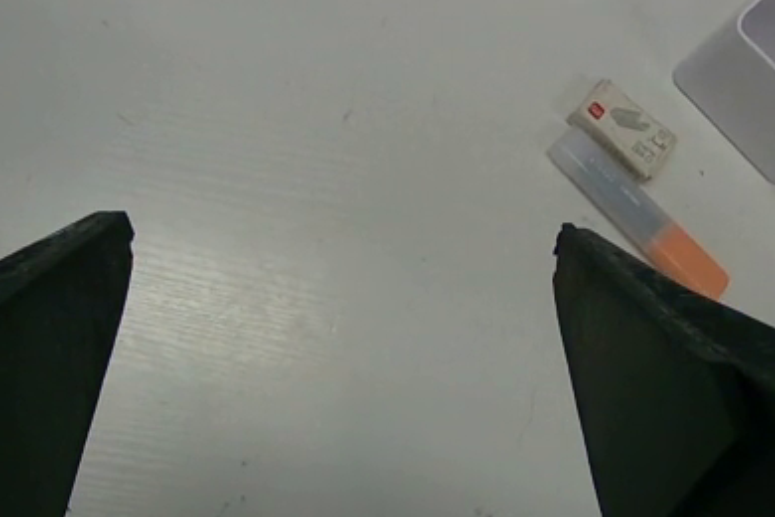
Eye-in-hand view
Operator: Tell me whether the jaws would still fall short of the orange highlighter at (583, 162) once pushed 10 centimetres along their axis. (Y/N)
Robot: Y.
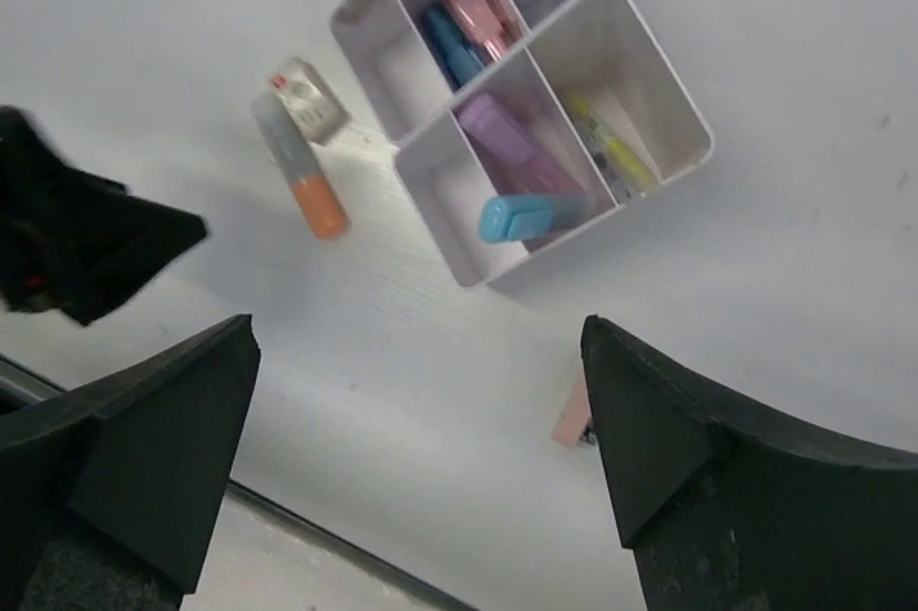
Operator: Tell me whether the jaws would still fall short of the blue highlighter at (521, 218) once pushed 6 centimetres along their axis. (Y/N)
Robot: Y.
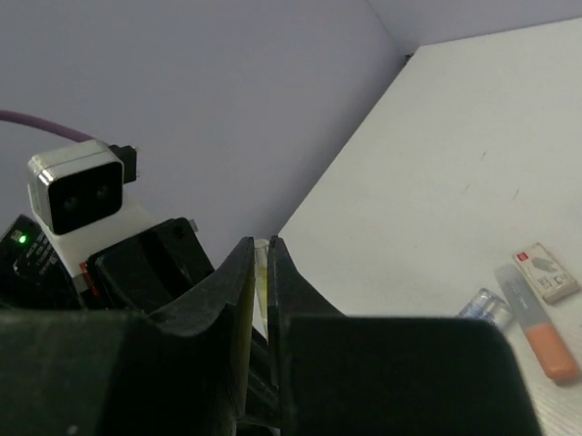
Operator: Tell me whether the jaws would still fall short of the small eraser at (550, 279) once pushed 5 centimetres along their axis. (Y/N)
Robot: Y.
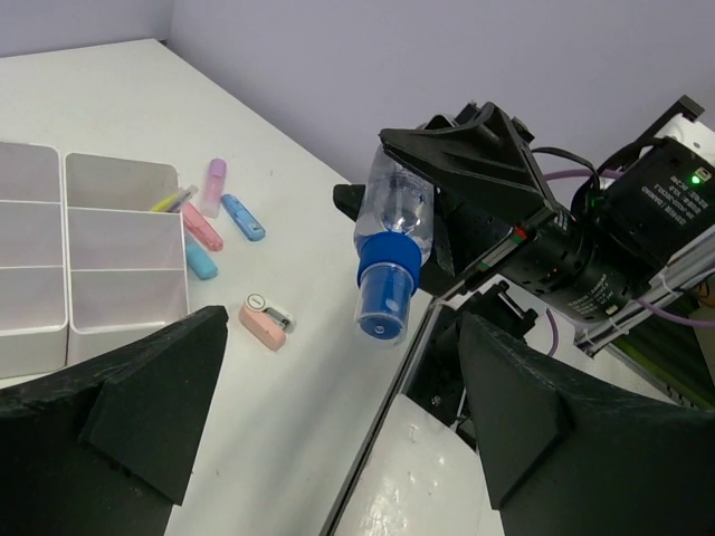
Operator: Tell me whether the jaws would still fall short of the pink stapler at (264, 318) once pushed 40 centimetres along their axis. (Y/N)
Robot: N.
